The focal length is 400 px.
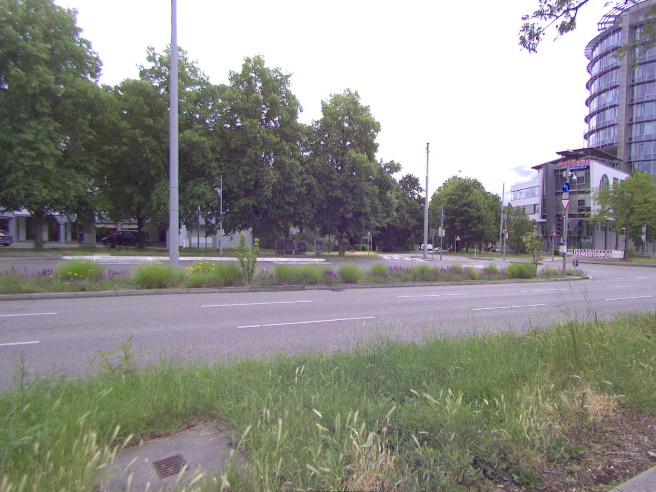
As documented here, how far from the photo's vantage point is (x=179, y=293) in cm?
1240

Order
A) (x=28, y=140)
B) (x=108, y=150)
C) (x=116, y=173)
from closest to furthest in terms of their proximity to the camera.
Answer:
(x=28, y=140) < (x=108, y=150) < (x=116, y=173)

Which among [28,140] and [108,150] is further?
[108,150]

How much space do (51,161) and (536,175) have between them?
7019 cm

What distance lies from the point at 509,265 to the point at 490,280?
2669 millimetres

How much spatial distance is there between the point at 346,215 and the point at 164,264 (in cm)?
2343

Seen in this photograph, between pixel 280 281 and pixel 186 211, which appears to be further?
pixel 186 211

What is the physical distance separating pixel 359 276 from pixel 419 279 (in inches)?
105

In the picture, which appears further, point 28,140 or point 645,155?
point 645,155

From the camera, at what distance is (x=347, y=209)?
33.6 metres

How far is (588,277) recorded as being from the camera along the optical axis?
22.2m

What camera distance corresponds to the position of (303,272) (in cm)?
1525

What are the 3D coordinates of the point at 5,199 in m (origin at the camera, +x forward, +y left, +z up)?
(24.80, 19.25, 2.65)

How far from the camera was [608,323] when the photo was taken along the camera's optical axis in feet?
20.2

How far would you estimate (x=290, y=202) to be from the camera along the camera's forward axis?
33.1 meters

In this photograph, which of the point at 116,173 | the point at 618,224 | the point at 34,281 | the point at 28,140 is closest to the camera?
the point at 34,281

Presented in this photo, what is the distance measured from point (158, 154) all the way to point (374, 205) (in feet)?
58.5

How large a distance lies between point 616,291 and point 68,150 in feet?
115

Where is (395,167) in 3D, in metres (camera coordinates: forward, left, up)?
(36.15, -6.10, 6.80)

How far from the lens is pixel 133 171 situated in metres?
30.8

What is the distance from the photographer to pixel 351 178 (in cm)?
3227

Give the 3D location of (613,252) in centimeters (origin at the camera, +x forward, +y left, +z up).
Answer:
(5281, -3837, -86)

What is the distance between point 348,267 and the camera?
16.3m
